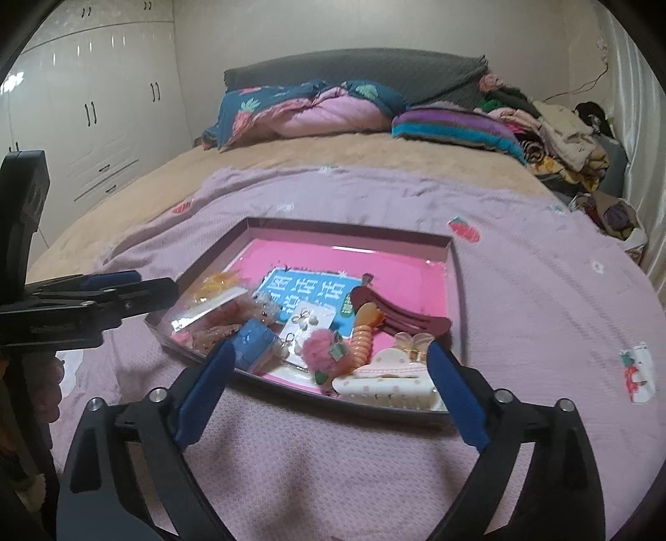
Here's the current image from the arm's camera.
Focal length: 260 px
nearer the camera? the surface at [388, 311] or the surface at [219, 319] The surface at [219, 319].
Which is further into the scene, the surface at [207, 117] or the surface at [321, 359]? The surface at [207, 117].
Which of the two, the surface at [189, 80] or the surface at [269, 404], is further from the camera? The surface at [189, 80].
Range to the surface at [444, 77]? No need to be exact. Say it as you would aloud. One hundred thirty-one centimetres.
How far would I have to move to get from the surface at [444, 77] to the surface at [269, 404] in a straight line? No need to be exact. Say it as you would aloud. Two hundred ten centimetres.
